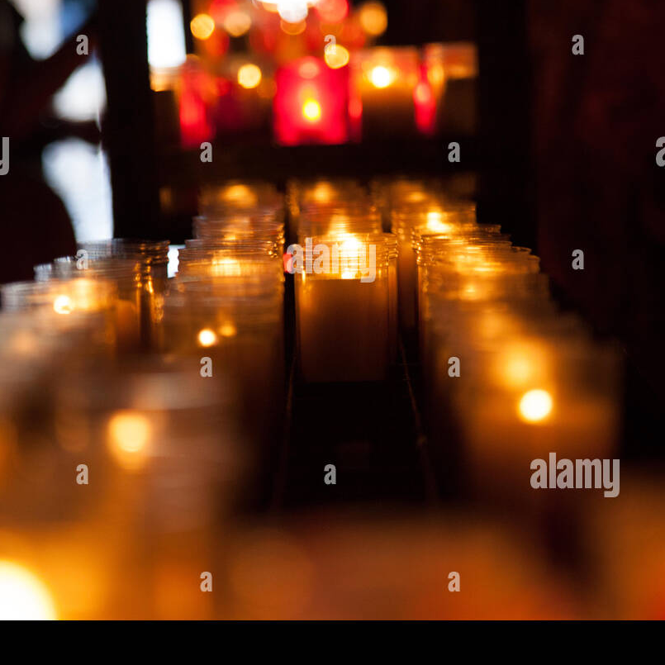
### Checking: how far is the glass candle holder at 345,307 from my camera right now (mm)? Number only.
1067

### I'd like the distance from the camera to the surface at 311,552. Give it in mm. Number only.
760

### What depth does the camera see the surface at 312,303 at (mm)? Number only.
1074

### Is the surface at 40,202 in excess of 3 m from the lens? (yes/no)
no

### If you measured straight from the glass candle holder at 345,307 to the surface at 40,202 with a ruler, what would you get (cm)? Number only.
60.7

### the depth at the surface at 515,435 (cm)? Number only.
84.3

